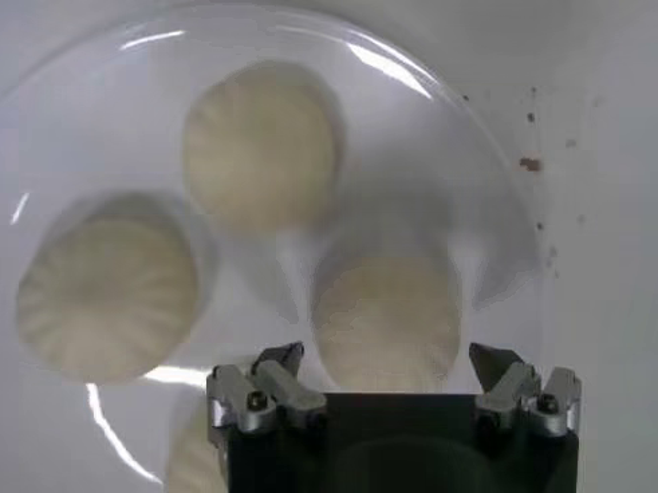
**Distance, pixel x=2, y=405 to pixel x=487, y=216? (Unit: centimeters) Tell me briefly.**
The distance separating pixel x=2, y=405 and pixel x=487, y=216 is roughly 27.3 cm.

**Tell me how far it is between pixel x=595, y=255 and the plate at x=448, y=174. (Unit: centimeters) Answer in a sentence.**
The 3D distance between pixel x=595, y=255 and the plate at x=448, y=174 comes to 10.5 cm.

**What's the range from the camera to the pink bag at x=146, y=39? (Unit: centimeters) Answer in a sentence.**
I'd need a view that shows the pink bag, and this one doesn't.

**What's the camera depth reading for pixel x=310, y=468? (Unit: centimeters) Answer in a sentence.**
The estimated depth of pixel x=310, y=468 from the camera is 10.7 cm.

